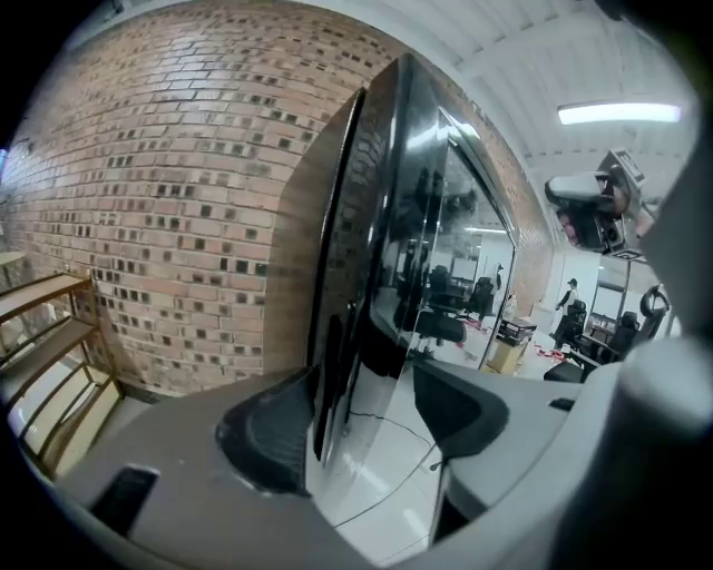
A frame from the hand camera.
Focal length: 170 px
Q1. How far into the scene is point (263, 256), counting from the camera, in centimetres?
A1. 58.4 cm

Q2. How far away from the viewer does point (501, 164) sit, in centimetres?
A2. 113.5 cm

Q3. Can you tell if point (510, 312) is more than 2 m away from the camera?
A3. No

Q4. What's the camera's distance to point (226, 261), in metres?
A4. 0.530 m

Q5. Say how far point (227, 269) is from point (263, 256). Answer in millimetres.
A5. 147 mm

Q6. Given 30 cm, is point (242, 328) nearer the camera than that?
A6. No

